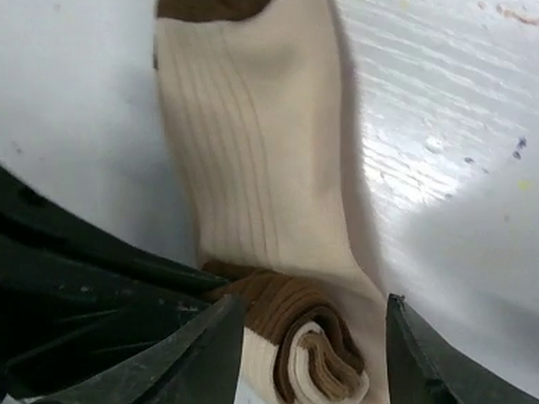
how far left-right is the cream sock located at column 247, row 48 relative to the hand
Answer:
2.5 centimeters to the left
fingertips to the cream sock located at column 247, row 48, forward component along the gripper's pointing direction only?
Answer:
9.2 centimeters
